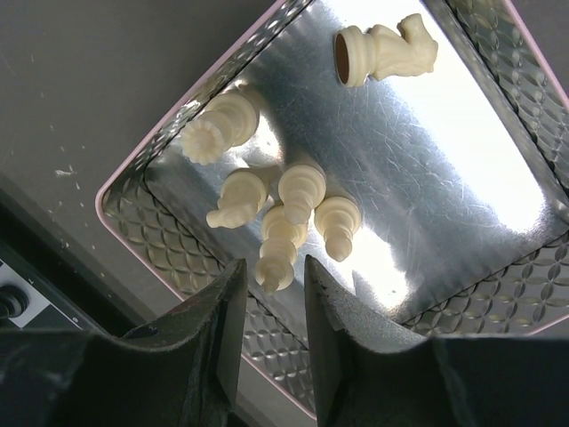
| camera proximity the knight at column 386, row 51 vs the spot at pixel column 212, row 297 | spot at pixel column 212, row 297 |
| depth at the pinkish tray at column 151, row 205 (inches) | 7.5 |
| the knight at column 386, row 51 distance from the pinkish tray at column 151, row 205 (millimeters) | 139 |
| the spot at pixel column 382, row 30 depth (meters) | 0.140 |
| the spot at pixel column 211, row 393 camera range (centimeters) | 7.0 |
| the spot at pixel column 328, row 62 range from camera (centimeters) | 16.1 |
